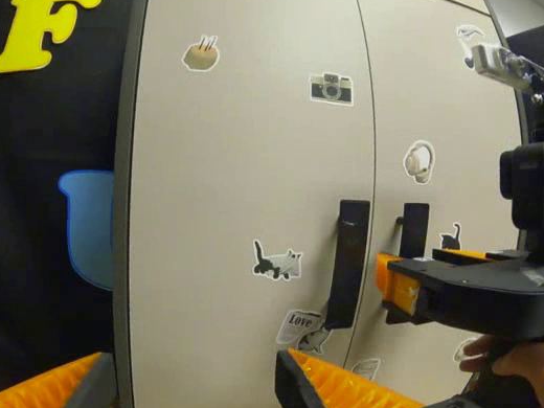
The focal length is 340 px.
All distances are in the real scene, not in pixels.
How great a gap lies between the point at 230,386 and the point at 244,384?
0.054 ft

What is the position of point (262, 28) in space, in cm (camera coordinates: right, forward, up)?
(0.0, 33.1, 22.2)

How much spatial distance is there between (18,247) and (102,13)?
28.07 inches

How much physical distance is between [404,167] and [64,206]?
67.9cm

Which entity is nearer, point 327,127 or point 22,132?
point 327,127

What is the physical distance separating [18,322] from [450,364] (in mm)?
938

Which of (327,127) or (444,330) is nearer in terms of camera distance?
(327,127)

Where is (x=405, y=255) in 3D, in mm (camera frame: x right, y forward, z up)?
(142, 329, -60)

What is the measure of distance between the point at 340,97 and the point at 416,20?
0.201m

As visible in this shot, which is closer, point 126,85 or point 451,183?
point 126,85

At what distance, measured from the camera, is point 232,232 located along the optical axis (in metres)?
0.334

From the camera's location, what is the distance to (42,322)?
0.639 meters

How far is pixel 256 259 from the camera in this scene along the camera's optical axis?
34.0cm

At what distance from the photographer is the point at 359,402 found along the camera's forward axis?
9.7 cm

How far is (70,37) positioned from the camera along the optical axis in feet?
2.043

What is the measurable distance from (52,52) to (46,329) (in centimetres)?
80.3

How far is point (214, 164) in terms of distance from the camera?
32.7 centimetres

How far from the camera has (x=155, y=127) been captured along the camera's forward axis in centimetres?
31.4

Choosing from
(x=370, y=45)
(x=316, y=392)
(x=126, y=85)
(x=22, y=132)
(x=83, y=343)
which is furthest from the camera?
(x=83, y=343)

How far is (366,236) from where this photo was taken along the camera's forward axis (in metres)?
0.319

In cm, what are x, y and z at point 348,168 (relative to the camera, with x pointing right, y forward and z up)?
(8.4, 35.1, 4.1)

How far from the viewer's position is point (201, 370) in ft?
1.106

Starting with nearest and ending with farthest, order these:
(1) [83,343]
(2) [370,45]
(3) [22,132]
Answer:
(2) [370,45], (3) [22,132], (1) [83,343]
